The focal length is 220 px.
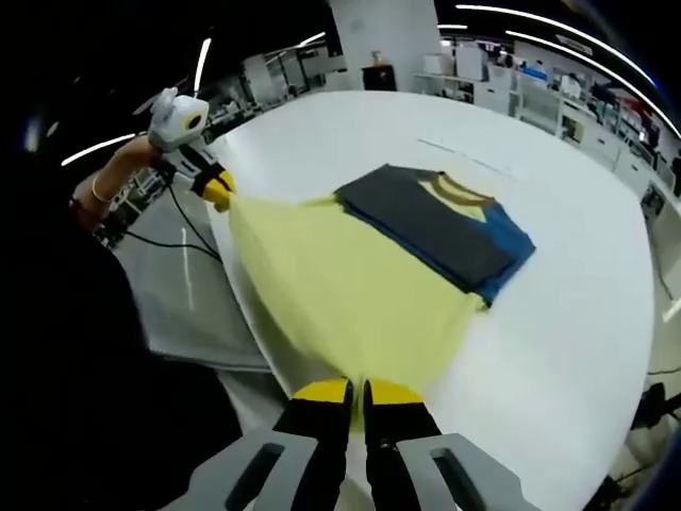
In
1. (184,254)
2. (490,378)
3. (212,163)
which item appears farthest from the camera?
(184,254)

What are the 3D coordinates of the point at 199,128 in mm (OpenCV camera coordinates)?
(-206, -196, 204)

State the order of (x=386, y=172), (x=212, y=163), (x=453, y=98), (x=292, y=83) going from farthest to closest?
(x=292, y=83) → (x=453, y=98) → (x=386, y=172) → (x=212, y=163)

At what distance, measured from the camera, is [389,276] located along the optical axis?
249 mm

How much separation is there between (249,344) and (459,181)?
462 millimetres

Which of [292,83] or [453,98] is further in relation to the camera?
[292,83]

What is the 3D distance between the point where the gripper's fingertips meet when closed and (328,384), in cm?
3.6

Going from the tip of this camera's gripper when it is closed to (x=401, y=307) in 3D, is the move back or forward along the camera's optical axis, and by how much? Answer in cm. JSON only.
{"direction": "forward", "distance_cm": 9.3}

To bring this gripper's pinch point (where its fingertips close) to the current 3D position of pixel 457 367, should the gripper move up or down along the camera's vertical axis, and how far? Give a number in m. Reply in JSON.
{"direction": "down", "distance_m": 0.047}

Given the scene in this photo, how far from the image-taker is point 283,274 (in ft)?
0.641

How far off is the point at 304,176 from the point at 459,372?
50.9 centimetres

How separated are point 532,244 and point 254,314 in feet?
1.420

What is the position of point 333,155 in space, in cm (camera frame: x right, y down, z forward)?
(-5.1, -31.3, 54.1)

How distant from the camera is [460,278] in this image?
0.844 ft

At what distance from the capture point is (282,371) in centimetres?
25.1

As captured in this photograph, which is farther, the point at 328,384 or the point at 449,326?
the point at 449,326

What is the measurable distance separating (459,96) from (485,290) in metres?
3.162

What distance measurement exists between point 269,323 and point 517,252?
365 millimetres

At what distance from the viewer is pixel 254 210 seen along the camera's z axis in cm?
25.5

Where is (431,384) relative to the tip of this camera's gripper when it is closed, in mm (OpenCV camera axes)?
(72, 62, 82)

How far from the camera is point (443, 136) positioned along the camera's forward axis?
1.684ft

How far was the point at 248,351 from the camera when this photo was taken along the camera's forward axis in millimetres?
266

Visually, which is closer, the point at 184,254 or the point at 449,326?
the point at 449,326

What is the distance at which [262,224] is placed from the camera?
0.238 metres

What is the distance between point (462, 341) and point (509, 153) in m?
0.524

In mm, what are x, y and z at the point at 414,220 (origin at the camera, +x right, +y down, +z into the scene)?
(95, -81, 332)

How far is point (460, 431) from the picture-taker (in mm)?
172
